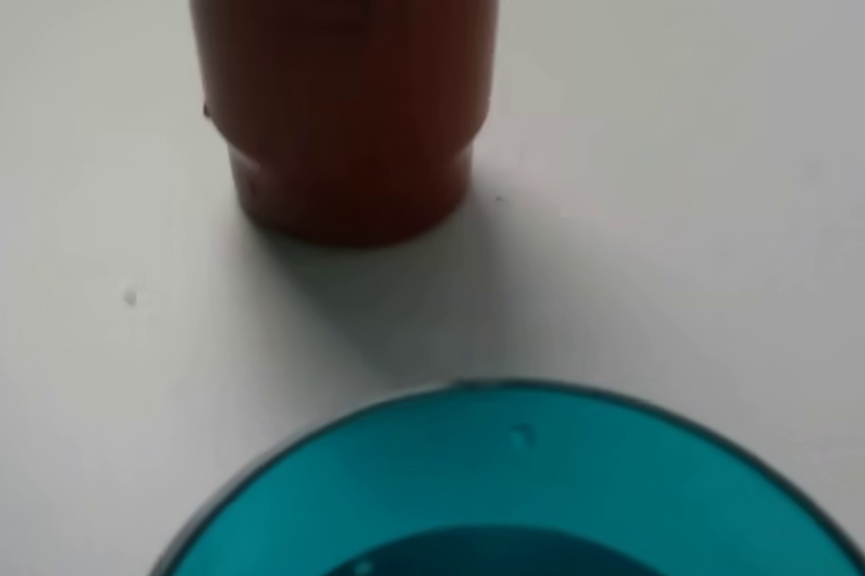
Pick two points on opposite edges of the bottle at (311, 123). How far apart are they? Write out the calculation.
Physical span: about 6.9 cm
Edge pixels: (214, 123), (482, 123)
Span in pixels = 482 - 214 = 268 px
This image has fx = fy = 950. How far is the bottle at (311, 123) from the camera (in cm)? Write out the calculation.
Distance = focal length * physical span / span in pixels = 950 * 6.9 / 268 = 24.5 cm
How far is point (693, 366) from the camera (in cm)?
23.8
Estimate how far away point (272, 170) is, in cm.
24.5
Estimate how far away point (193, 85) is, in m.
0.31
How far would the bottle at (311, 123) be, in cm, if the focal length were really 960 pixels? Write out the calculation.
Distance = focal length * physical span / span in pixels = 960 * 6.9 / 268 = 24.7 cm
